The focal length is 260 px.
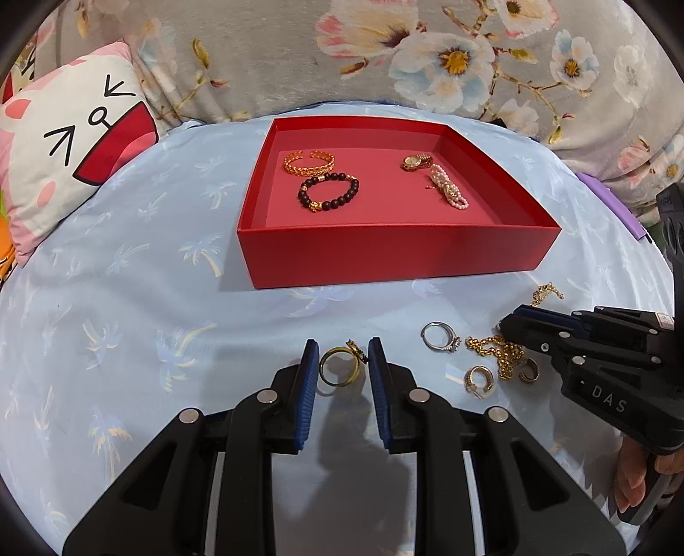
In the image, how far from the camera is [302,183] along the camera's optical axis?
246 millimetres

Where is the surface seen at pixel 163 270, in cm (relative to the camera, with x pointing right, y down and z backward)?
(-14.1, -0.6, -17.3)

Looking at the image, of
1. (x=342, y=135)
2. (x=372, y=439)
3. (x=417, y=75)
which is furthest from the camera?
(x=417, y=75)

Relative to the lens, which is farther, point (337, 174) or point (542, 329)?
point (337, 174)

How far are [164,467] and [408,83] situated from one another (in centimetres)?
58.7

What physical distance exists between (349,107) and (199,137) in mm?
267

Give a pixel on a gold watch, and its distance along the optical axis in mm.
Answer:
[416,161], 286 mm

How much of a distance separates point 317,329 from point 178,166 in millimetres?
324

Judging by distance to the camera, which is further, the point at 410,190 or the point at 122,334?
the point at 410,190

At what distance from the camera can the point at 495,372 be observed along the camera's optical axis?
0.13m

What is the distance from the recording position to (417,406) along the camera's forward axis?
0.233 ft

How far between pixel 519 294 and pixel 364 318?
12.9 cm

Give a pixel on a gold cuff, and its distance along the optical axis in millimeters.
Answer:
(308,163), 291 millimeters

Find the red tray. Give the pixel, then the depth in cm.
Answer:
(397, 257), 15.7 cm

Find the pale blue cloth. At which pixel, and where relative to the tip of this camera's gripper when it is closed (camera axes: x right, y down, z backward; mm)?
(128, 321), offset (-150, -4, -8)

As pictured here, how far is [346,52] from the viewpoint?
34.4cm

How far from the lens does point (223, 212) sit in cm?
22.5

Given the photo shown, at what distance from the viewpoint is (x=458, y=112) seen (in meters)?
0.45

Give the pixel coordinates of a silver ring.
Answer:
[437,337]

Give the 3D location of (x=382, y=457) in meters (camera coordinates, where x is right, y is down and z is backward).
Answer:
(0.019, 0.085, -0.102)

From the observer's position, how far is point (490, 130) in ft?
1.32

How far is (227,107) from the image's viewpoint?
0.41 meters

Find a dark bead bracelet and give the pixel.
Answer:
(328, 195)
